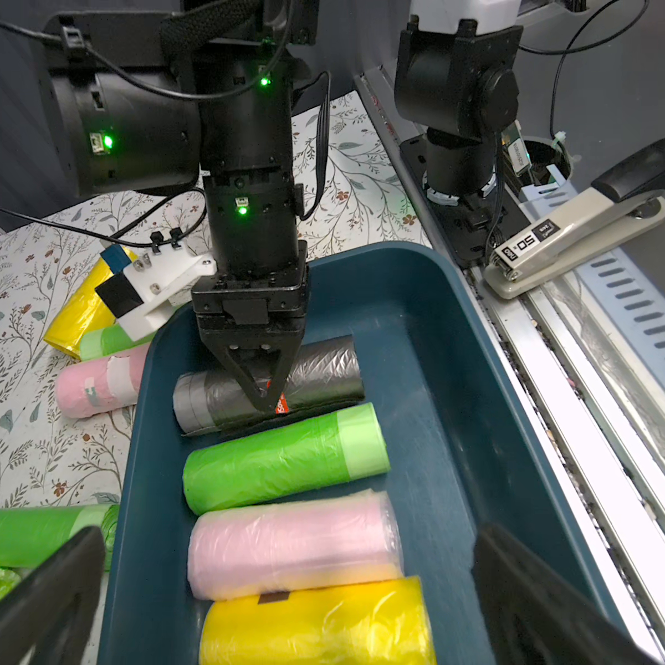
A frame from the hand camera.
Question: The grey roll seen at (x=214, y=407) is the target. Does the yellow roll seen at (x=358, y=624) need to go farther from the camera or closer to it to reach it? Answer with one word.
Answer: farther

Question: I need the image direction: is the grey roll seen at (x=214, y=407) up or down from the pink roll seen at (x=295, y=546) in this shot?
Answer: up

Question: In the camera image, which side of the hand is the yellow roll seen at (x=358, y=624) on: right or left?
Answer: right

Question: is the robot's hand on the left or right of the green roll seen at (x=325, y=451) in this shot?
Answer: left

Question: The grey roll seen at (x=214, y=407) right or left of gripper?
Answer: left

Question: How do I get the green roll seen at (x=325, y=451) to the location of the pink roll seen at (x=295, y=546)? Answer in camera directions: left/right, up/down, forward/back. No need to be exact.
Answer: left by 21mm, then down by 42mm, then back by 32mm

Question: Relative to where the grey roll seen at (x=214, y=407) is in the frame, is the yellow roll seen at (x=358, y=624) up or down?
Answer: down

